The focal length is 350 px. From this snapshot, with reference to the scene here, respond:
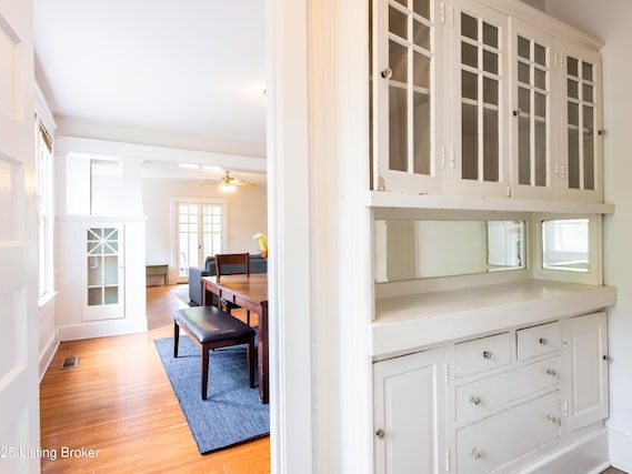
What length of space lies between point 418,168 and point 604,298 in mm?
1288

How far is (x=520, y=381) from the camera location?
1.47 metres

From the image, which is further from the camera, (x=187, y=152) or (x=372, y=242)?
(x=187, y=152)

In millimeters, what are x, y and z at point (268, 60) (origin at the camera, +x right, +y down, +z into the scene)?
(-160, -599, 1207)

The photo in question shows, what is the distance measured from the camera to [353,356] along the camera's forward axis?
1.17 meters

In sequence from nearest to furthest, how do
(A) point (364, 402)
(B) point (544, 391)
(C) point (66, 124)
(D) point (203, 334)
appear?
(A) point (364, 402), (B) point (544, 391), (D) point (203, 334), (C) point (66, 124)

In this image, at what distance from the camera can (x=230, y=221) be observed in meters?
8.96

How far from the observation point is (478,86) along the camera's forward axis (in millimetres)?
1391

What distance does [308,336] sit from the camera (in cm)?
119

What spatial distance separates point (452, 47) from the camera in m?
1.30

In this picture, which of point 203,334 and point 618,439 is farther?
point 203,334

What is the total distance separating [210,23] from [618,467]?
337 centimetres

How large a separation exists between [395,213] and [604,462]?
1.68 m

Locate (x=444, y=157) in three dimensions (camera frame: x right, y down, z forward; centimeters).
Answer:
(48, -30, 129)

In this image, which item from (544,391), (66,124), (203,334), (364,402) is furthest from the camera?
(66,124)

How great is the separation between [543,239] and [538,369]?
88cm

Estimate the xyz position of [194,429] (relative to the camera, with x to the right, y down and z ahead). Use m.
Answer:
(-0.72, 1.15, 2.15)

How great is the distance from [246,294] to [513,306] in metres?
1.89

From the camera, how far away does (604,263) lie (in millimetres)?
1794

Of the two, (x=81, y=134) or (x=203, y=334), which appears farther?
(x=81, y=134)

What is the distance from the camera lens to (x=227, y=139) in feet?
16.0

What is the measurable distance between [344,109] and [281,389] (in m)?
0.95

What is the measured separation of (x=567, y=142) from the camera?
1.66 metres
